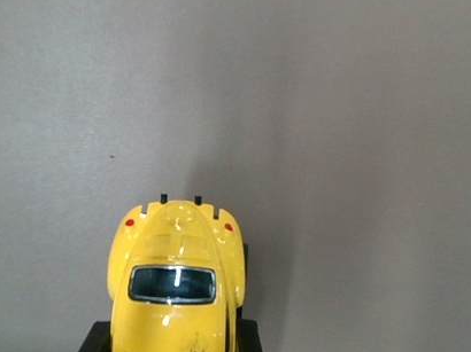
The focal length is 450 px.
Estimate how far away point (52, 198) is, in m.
0.265
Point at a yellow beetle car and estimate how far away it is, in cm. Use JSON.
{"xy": [176, 260], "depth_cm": 14.3}
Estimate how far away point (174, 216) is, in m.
0.157
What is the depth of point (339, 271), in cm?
28.3
